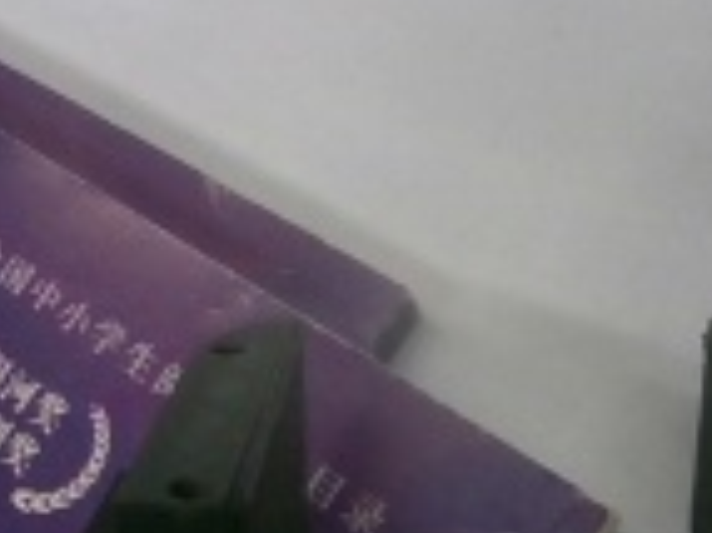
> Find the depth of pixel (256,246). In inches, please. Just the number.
4.8
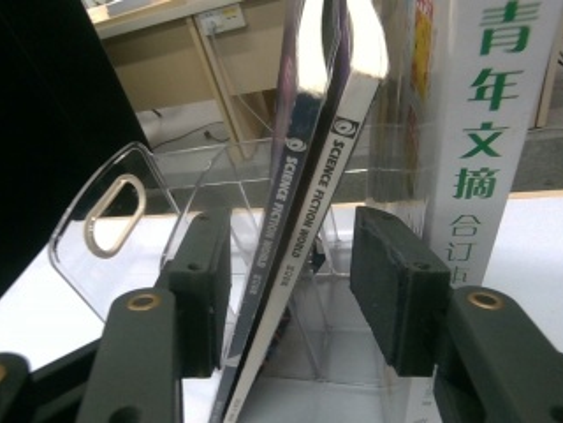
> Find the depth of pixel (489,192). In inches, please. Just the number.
3.7
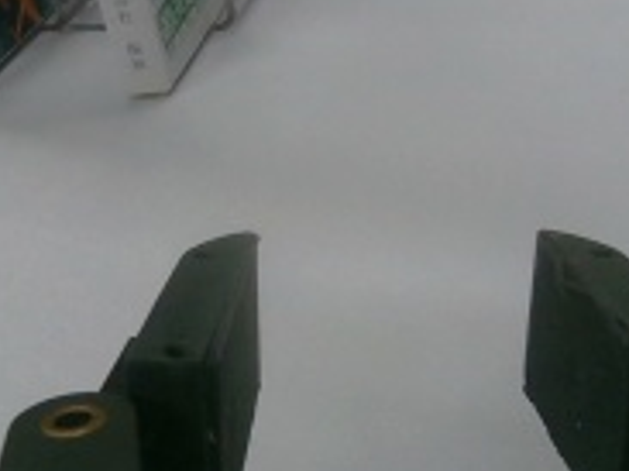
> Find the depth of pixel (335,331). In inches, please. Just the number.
7.3
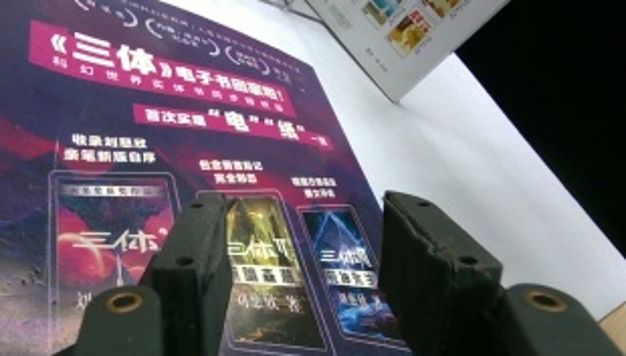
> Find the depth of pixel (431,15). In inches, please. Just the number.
14.1
